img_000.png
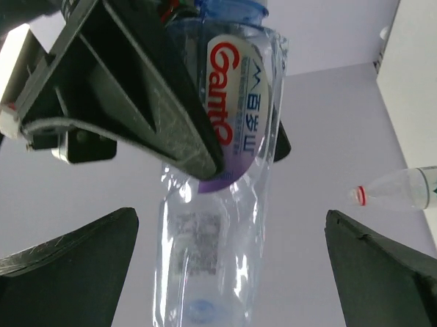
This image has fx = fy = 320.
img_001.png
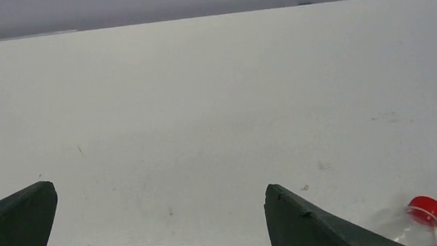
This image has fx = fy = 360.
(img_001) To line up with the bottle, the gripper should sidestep right.
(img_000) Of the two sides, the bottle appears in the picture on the right.
